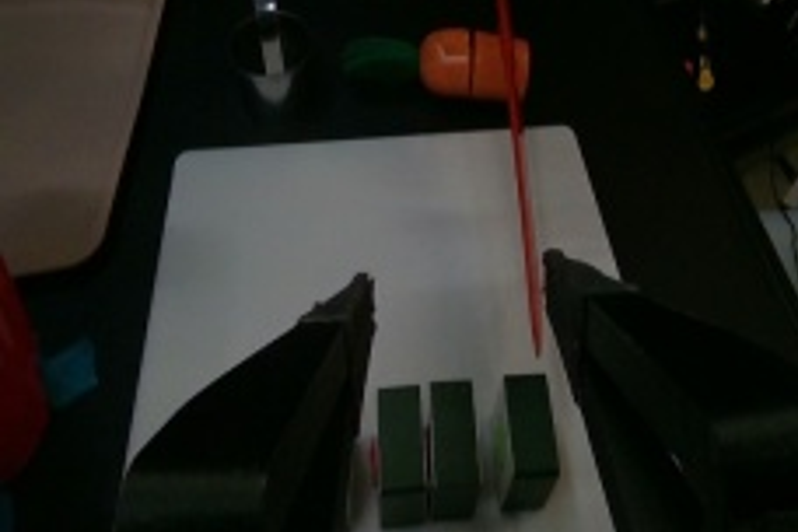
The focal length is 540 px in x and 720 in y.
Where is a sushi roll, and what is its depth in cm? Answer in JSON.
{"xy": [456, 446], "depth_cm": 21.5}
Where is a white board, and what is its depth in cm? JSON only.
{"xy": [316, 225], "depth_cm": 30.4}
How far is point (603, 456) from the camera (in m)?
0.115
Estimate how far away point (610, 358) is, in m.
0.109
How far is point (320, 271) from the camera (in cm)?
28.9
